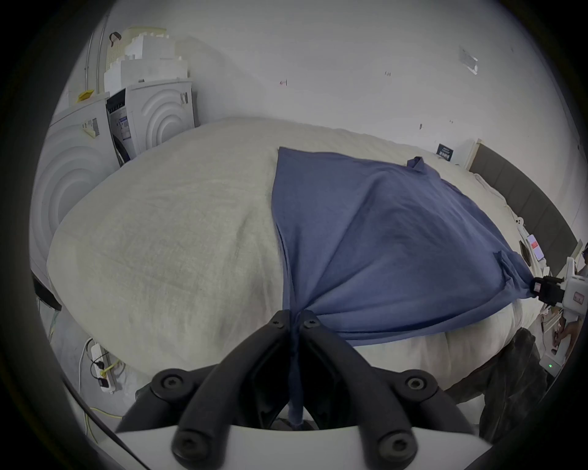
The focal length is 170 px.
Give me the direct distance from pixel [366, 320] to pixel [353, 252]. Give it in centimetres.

8.1 cm

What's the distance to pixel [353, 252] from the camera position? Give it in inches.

7.7 in

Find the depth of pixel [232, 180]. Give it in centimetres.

31.2 cm

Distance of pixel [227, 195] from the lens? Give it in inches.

10.9 in

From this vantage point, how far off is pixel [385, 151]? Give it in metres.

0.614 m

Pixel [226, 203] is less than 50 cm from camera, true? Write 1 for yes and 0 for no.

1

